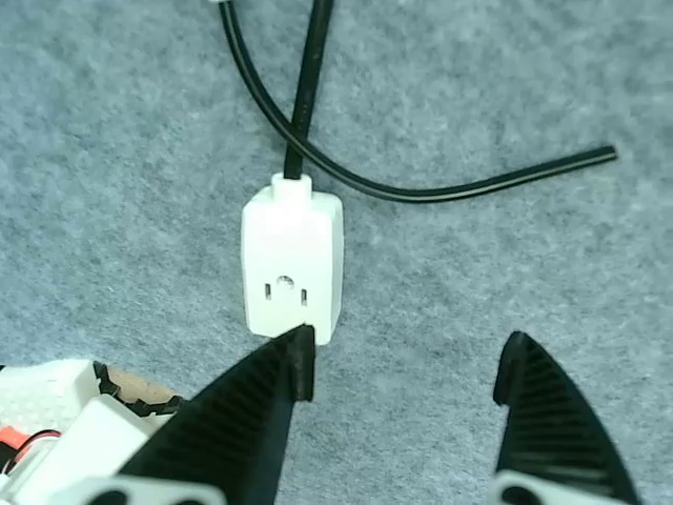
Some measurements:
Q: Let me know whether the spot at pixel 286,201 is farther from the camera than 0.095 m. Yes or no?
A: Yes
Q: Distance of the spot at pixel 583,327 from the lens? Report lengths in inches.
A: 6.5 in, roughly.
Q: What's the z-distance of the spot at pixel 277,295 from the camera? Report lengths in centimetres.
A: It's about 15.8 cm away.
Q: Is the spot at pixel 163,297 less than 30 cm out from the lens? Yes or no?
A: Yes
